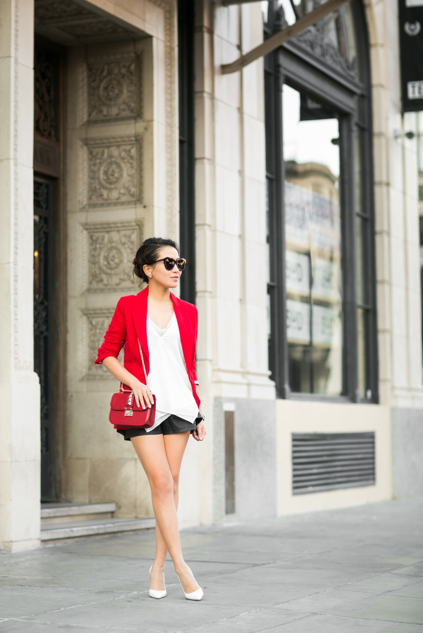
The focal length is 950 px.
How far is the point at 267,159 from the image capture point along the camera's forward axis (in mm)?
12773

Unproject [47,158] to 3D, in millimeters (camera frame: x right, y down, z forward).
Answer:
(-1808, -1740, 10438)

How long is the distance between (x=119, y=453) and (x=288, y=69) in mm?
6201

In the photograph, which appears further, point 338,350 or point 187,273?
point 338,350

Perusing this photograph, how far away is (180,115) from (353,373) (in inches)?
225

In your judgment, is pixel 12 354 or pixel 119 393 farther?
pixel 12 354

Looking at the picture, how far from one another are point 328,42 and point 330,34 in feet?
1.26

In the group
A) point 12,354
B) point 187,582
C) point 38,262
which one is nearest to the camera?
point 187,582

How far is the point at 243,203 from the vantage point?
1156 centimetres

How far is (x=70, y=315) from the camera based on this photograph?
10.4 meters

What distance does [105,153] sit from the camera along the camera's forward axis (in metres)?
10.5

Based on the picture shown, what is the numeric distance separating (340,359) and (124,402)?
967 centimetres

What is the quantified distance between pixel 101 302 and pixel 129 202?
1121 millimetres

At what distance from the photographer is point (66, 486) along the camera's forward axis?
33.6 ft

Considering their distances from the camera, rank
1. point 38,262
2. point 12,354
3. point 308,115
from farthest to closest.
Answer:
point 308,115, point 38,262, point 12,354

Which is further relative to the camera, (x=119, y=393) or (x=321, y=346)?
(x=321, y=346)

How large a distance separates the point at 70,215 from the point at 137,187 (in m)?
0.89

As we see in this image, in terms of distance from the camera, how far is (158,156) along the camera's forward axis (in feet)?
33.3

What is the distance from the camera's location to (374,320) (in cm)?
1577

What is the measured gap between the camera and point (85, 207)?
10.5m

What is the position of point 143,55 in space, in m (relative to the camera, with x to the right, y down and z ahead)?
(-0.74, -2.84, 10.28)

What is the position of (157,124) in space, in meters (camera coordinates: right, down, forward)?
(-0.58, -2.07, 10.22)

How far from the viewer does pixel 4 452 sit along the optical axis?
789 cm
